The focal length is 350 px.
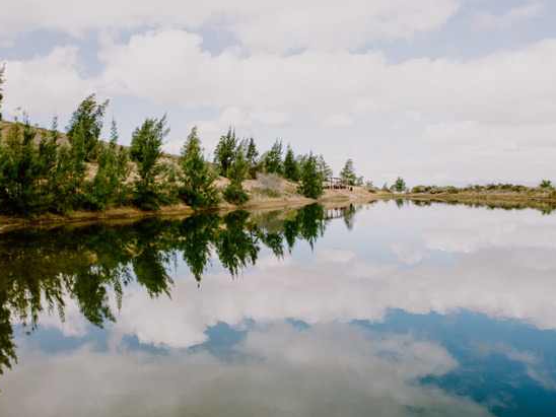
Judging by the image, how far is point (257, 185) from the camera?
53.7 metres

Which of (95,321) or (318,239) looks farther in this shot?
(318,239)

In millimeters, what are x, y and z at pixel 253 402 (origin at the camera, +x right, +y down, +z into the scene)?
(-329, 2563, 4698)

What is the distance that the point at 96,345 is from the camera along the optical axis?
653 cm

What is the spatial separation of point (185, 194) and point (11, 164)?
51.4 ft

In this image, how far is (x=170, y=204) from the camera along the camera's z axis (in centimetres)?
3222

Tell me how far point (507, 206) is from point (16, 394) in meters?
56.5

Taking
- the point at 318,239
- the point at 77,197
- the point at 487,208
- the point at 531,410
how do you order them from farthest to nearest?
the point at 487,208, the point at 77,197, the point at 318,239, the point at 531,410

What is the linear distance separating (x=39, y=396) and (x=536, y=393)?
22.6 ft

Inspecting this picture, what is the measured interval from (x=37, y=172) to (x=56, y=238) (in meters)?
5.99

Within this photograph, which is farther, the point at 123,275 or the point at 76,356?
the point at 123,275

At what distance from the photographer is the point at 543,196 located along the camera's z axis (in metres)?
66.4

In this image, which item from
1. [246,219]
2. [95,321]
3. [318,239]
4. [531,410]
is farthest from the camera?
[246,219]

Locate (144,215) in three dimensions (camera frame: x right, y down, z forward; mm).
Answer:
(-10644, 567, 28660)

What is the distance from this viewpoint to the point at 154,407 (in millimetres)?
4624

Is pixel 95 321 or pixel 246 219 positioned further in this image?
pixel 246 219

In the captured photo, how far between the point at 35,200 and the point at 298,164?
59.0m

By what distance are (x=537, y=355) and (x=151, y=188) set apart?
91.0 feet

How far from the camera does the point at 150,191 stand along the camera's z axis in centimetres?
2914

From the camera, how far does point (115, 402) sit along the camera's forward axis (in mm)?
4740

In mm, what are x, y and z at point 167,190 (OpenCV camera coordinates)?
(-9423, -1563, 30686)

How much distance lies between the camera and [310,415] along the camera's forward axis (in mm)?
4395

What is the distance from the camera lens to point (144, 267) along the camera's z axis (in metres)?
12.2
